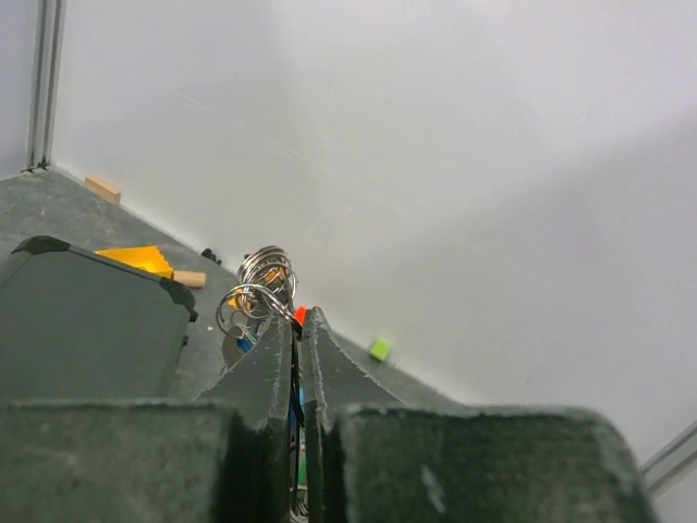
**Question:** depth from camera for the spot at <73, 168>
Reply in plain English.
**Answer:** The spot at <73, 168> is at a depth of 87.7 centimeters.

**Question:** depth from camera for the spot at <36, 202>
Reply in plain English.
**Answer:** The spot at <36, 202> is at a depth of 74.4 centimeters.

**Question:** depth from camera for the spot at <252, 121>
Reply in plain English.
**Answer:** The spot at <252, 121> is at a depth of 74.0 centimeters.

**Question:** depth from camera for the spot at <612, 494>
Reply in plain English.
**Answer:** The spot at <612, 494> is at a depth of 3.2 centimeters.

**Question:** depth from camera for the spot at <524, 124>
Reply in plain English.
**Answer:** The spot at <524, 124> is at a depth of 63.5 centimeters.

